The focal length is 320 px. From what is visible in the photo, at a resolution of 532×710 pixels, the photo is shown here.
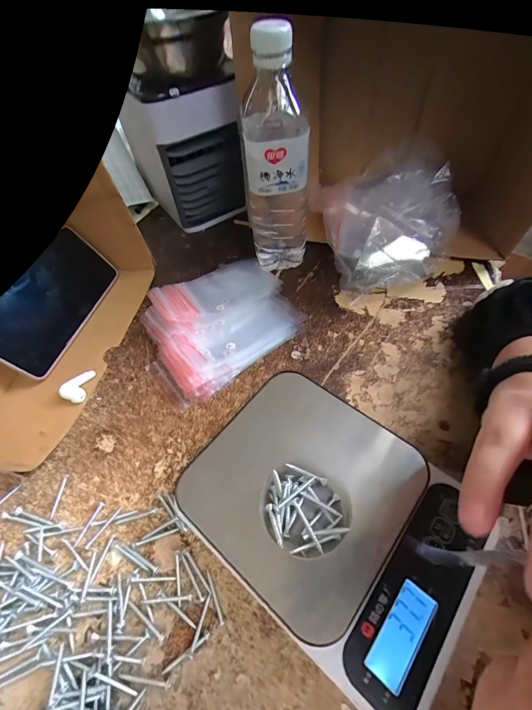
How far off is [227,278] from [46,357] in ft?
0.699

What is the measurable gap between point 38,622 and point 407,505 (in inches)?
10.32

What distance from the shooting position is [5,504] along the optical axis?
26.7 centimetres

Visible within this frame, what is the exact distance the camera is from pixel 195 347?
0.323 meters

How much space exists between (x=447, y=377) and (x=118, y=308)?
1.207ft

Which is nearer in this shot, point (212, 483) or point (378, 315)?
point (212, 483)

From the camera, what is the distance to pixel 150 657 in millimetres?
206

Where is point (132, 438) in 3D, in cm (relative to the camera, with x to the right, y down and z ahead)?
(-12.1, 7.6, 29.3)

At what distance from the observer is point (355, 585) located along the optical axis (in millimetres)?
202

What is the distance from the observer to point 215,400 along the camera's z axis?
12.12 inches

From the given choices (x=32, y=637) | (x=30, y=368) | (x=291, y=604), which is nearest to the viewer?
(x=291, y=604)

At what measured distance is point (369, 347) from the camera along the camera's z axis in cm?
33.1

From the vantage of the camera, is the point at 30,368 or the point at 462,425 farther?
the point at 30,368

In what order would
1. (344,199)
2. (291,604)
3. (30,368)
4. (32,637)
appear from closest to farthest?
(291,604)
(32,637)
(30,368)
(344,199)

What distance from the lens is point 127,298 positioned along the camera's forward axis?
396mm

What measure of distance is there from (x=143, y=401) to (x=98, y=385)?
0.178ft

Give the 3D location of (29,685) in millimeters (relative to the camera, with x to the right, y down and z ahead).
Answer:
(-148, 207, 202)

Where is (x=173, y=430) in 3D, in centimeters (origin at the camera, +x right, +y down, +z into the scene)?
(-8.4, 6.9, 29.3)

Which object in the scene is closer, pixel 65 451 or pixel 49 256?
pixel 65 451

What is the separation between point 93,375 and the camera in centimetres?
32.8

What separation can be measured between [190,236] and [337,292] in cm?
23.6

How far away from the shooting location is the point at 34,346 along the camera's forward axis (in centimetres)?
32.5

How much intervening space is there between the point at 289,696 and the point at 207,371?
0.230 meters
